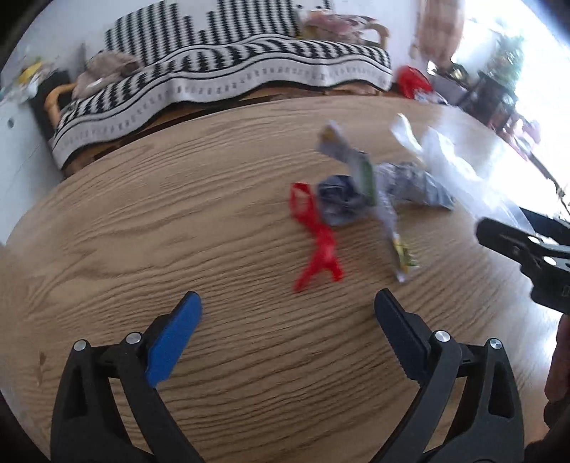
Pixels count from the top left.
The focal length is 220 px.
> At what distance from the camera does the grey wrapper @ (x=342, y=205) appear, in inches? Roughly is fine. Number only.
5
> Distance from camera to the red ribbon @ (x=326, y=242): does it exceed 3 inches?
yes
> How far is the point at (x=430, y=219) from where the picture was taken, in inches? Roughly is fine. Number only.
6
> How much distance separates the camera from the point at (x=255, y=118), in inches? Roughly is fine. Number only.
10
